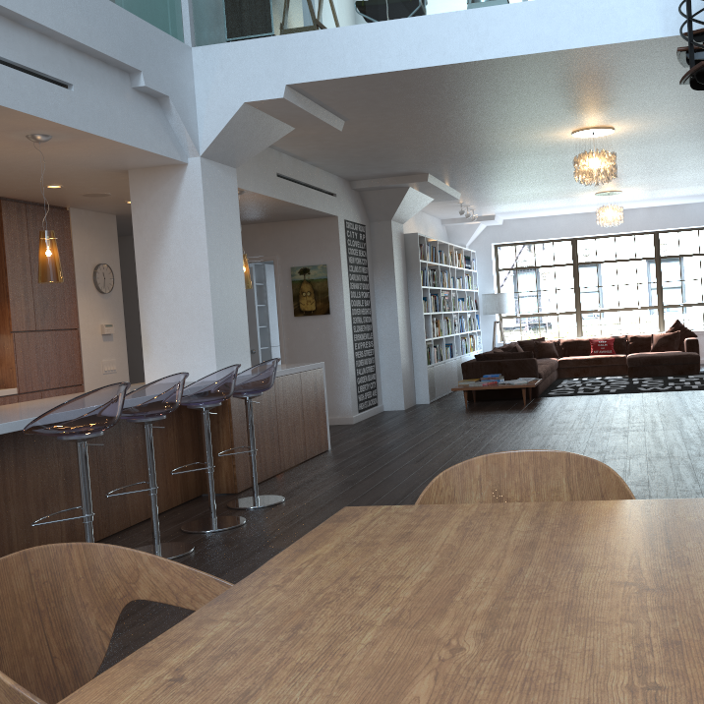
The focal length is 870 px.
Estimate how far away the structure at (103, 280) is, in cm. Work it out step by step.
Endpoints: (103, 262), (103, 293)
Real size ≈ 31.2 cm
Apparent size = 293 − 262 = 31 px
Distance from the camera = focal length × real size / apparent size = 870 × 31.2 / 31 = 875.6 cm
